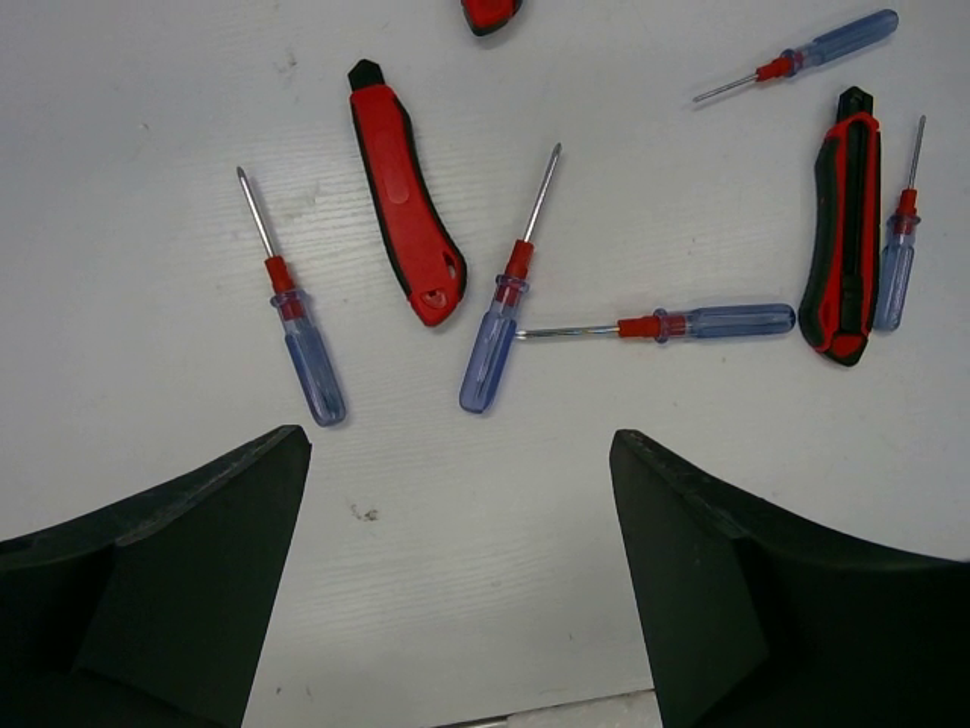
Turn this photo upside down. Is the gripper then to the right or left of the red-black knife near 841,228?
right

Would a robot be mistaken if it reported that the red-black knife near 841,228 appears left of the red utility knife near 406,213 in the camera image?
yes

